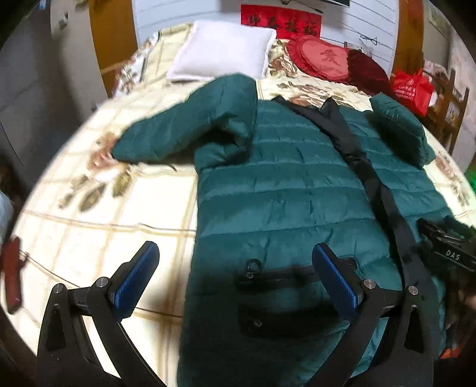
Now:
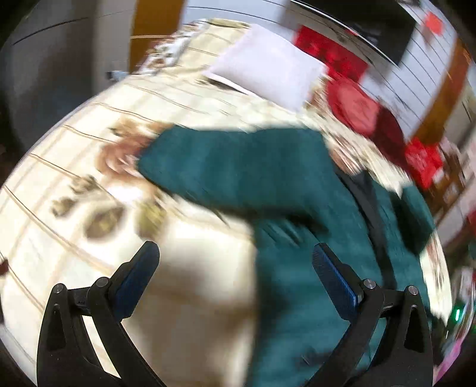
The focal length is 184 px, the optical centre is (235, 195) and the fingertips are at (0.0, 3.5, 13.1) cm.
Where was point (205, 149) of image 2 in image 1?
[154, 125]
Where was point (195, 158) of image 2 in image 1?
[149, 134]
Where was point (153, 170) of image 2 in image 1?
[121, 153]
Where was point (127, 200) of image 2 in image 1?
[107, 179]
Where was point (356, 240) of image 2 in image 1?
[320, 155]
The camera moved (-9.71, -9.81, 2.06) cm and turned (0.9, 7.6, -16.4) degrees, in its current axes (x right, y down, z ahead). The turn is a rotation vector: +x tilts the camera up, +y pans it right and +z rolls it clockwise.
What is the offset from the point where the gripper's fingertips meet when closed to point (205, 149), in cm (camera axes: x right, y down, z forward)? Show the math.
In image 1: (154, 125)
Lens distortion: too large to triangulate
Depth: about 24.7 cm
Right of the camera: about -4.2 cm
Down from the camera: about -6.3 cm
From the fingertips = (right, down, depth) - fingertips = (-4.2, -6.3, 24.7) - (0.0, 3.5, 13.1) = (-4.2, -9.8, 11.6) cm
Between the fingers? no
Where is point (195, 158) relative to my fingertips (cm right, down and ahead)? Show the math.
In image 1: (149, 134)
Lens distortion: too large to triangulate
Depth: about 24.0 cm
Right of the camera: about -5.4 cm
Down from the camera: about -4.9 cm
From the fingertips = (right, down, depth) - fingertips = (-5.4, -4.9, 24.0) - (0.0, 3.5, 13.1) = (-5.4, -8.4, 10.9) cm
Between the fingers? no
